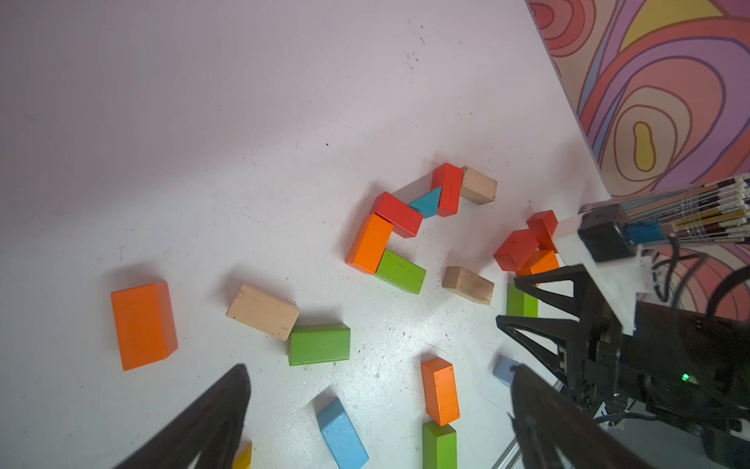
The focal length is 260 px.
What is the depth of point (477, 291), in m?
0.340
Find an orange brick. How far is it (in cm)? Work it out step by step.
Location: (144, 321)
Edges: (138, 287), (151, 362)
Size in the image = sqrt((151 - 138)^2 + (362 - 287)^2) = 76 px
Physical size: about 5.8 cm
Depth = focal length * physical size / size in the image = 260 * 5.8 / 76 = 19.8 cm
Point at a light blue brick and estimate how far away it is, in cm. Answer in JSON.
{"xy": [340, 434], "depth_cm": 26.0}
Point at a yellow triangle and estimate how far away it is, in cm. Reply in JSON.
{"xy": [654, 20], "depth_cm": 42.6}
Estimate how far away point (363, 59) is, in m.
0.349
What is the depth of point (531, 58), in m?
0.478
